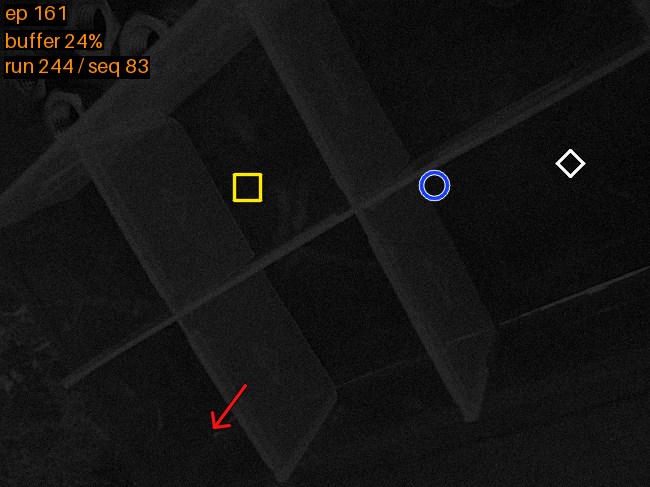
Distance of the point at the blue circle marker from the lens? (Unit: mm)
206 millimetres.
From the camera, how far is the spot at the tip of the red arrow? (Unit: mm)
275 millimetres.
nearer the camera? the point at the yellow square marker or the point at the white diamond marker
The point at the white diamond marker.
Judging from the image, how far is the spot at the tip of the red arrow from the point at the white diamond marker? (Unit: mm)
184 millimetres.
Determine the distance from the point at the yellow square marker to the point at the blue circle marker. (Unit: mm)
72 millimetres.
